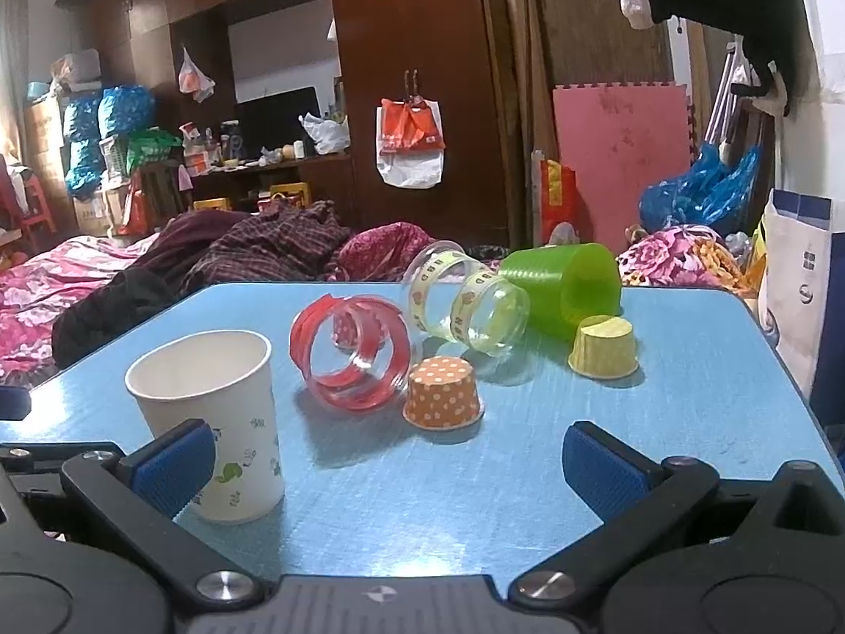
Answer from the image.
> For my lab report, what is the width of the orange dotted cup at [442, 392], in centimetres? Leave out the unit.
4.2
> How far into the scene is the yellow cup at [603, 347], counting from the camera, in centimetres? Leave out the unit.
33.4
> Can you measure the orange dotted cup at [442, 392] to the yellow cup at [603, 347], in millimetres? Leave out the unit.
114
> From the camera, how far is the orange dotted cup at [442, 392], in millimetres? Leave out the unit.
303
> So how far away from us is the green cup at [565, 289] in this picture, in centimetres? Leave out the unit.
37.5
